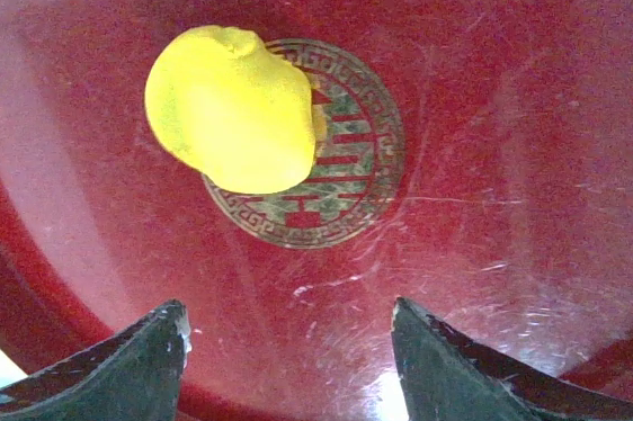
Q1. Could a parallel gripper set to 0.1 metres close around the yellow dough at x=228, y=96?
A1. yes

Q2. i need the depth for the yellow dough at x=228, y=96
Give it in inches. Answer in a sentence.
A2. From the lens, the yellow dough at x=228, y=96 is about 5.3 inches away.

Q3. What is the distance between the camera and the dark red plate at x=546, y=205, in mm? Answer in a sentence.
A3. The range from the camera to the dark red plate at x=546, y=205 is 150 millimetres.

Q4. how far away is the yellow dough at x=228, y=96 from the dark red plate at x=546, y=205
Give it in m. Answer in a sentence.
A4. The estimated distance from the yellow dough at x=228, y=96 to the dark red plate at x=546, y=205 is 0.103 metres.

